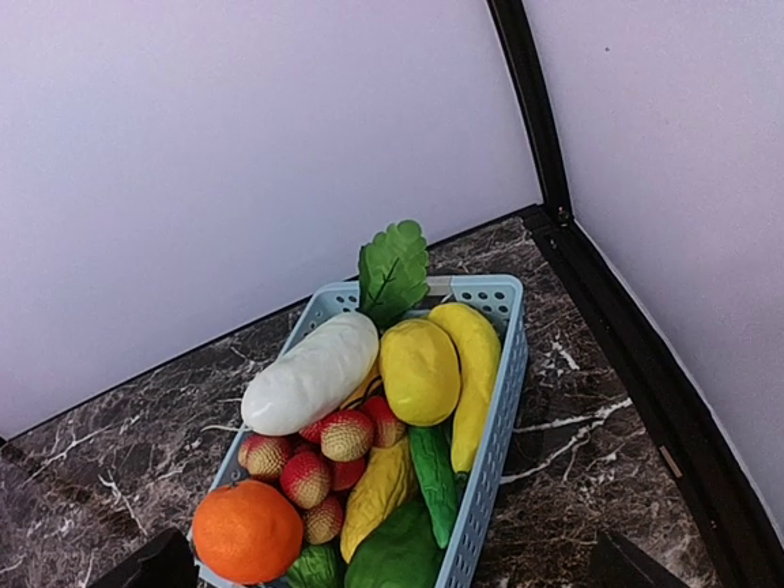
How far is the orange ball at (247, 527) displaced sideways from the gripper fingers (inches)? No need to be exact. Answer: Close to 4 in left.
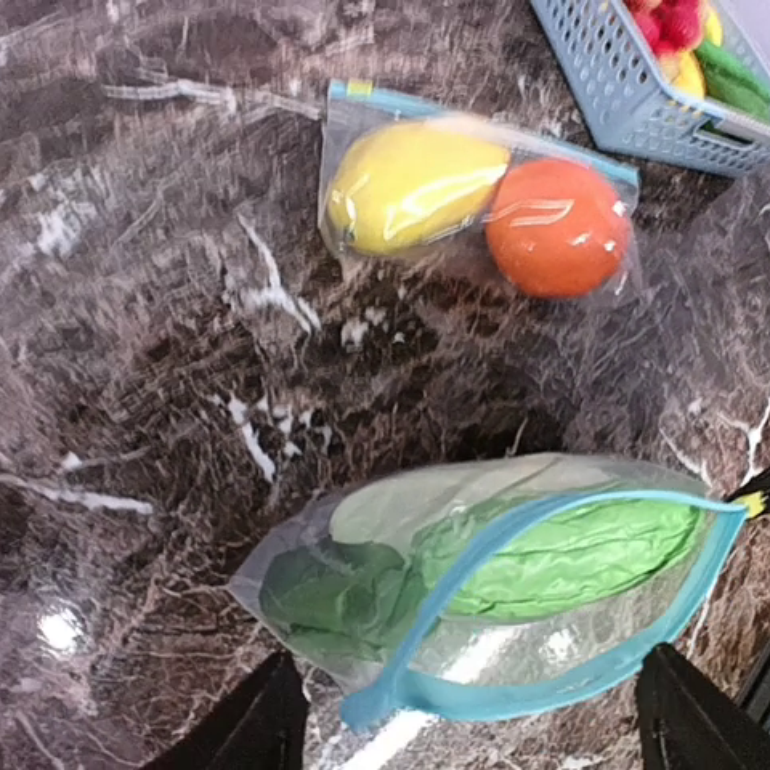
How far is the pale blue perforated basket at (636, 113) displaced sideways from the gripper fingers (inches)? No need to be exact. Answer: Close to 5 in right.
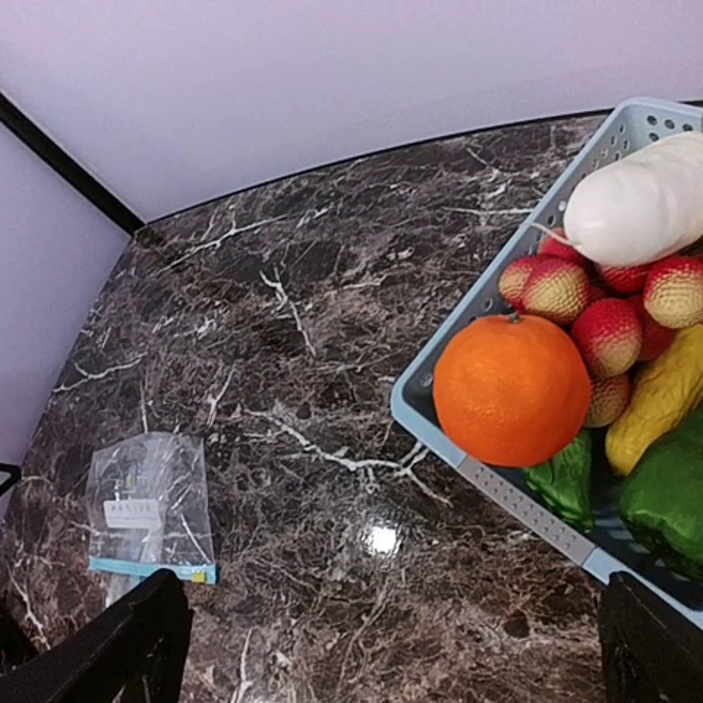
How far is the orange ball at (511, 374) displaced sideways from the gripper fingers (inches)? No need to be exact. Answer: Close to 2 in right.
